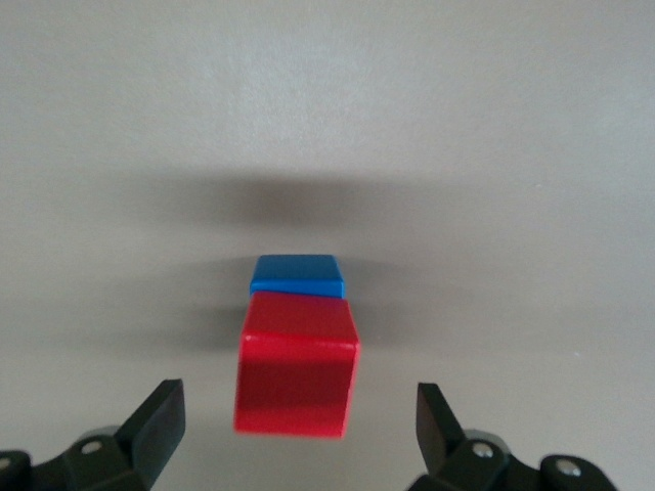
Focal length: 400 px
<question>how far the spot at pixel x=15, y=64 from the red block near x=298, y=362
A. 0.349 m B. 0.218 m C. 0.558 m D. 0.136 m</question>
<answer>B</answer>
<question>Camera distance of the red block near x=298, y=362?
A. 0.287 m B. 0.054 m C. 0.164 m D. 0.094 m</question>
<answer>C</answer>
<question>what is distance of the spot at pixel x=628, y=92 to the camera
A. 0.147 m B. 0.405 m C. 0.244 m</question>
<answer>C</answer>
